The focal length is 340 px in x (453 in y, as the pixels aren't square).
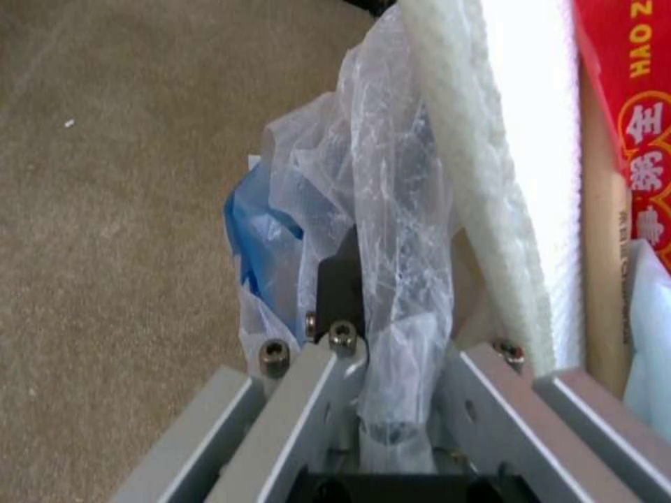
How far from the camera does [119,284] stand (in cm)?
43.5

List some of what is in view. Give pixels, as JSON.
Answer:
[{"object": "slipper", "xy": [517, 175]}]

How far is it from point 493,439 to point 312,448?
4.2cm

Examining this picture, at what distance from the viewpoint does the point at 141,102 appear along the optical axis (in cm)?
56.7

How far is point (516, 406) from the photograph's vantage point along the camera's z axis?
0.074 m

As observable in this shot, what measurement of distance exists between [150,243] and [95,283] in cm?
7.5

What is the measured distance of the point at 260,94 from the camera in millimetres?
659

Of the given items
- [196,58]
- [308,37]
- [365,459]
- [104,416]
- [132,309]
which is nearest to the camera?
[365,459]

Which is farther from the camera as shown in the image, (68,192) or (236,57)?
(236,57)

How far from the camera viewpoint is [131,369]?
402mm

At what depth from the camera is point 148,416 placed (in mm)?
388

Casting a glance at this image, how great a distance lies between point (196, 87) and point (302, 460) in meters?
0.650

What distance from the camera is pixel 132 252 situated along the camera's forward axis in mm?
457

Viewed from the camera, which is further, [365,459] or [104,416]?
[104,416]

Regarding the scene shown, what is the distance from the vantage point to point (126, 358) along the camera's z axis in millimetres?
405

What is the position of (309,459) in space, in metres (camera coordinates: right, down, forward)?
(-0.006, 0.034, 0.075)

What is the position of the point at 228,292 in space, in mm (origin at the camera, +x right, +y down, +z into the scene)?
(-150, 40, 477)

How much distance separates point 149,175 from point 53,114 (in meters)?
0.161
